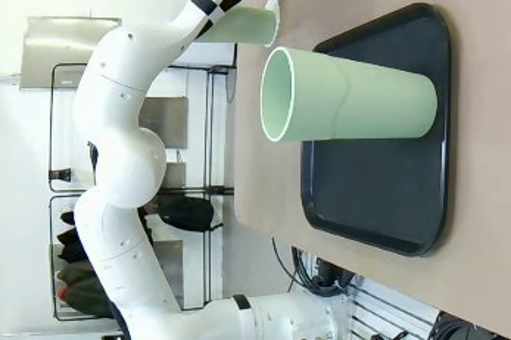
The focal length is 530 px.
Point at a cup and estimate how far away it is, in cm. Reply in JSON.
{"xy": [345, 94], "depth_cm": 46.0}
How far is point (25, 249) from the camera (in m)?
3.89
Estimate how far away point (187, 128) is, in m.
4.26
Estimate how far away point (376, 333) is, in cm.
91.8
